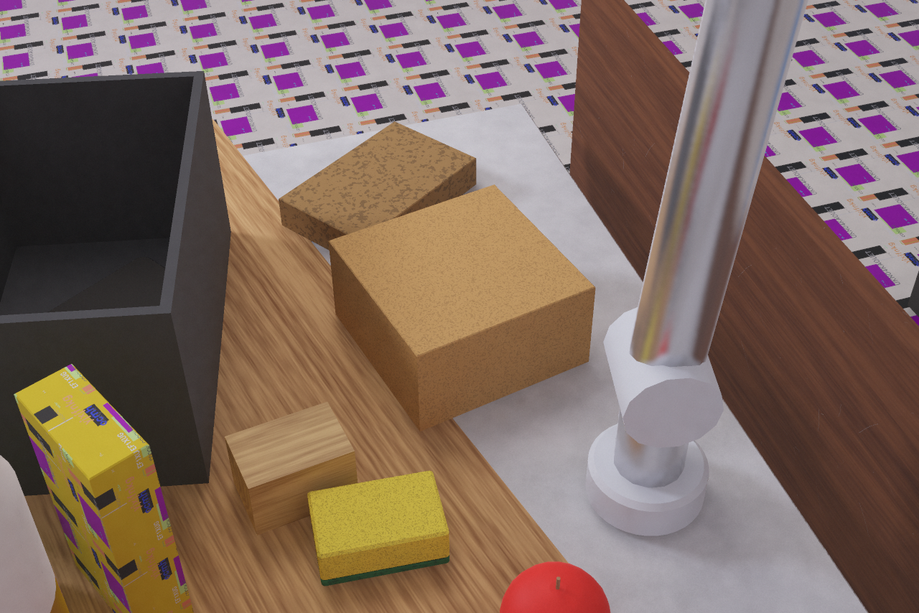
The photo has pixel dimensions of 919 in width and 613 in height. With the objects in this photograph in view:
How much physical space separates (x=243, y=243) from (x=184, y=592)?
0.40 metres

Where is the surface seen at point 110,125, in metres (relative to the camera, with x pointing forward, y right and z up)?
(1.019, -0.295, 0.153)

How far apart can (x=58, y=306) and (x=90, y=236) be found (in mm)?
102

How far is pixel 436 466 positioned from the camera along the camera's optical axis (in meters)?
0.90

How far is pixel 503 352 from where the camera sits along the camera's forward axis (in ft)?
3.02

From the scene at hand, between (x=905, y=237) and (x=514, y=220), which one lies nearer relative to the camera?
(x=514, y=220)

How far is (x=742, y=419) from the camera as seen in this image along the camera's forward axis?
3.541 feet

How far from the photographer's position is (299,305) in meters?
1.04

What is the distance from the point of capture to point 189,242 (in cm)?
87.0

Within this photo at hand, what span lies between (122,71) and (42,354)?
7.495 feet

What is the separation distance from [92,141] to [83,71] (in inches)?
80.31

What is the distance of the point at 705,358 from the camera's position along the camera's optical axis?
0.78m

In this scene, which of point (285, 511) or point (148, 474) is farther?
point (285, 511)

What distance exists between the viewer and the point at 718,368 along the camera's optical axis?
1.10 metres

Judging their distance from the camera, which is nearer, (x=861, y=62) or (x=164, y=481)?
(x=164, y=481)

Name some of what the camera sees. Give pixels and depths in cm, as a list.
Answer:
- box (461, 304): 91.5 cm

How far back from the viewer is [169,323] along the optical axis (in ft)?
2.57

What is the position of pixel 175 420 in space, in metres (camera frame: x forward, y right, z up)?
(0.844, -0.199, -0.080)
